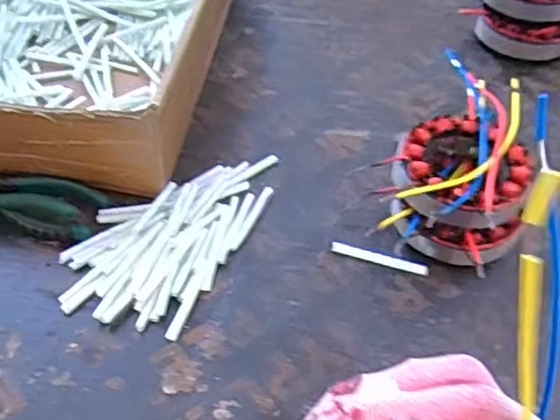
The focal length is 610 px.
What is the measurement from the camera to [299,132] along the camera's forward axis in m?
0.535

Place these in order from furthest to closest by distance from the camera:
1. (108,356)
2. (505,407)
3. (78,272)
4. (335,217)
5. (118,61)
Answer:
(118,61)
(335,217)
(78,272)
(108,356)
(505,407)

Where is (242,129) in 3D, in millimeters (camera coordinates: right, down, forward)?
(-34, -69, 534)

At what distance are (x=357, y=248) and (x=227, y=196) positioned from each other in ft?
0.348

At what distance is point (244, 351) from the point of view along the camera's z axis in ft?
1.317

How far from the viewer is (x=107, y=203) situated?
0.462m

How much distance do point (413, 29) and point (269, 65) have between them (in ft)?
0.499

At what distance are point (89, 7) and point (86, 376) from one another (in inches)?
15.08

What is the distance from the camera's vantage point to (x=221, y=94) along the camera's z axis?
56.0cm

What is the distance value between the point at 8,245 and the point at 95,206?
0.072 m

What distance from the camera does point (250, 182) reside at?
491 mm

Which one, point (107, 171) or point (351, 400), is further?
point (107, 171)

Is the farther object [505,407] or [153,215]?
[153,215]

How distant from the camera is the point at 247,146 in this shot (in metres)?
0.520

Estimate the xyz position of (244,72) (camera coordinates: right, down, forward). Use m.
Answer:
(-0.035, -0.126, 0.579)

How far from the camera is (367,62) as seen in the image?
600 mm

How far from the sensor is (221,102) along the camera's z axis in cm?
55.3

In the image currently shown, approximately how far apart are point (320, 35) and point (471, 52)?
5.55 inches

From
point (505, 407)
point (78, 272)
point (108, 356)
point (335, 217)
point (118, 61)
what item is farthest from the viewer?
point (118, 61)

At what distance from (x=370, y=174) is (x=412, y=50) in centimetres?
17.1

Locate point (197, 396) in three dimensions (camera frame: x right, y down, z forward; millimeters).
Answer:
(-52, 118, 378)

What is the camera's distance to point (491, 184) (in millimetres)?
413

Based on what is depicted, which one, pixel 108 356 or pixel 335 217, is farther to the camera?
pixel 335 217
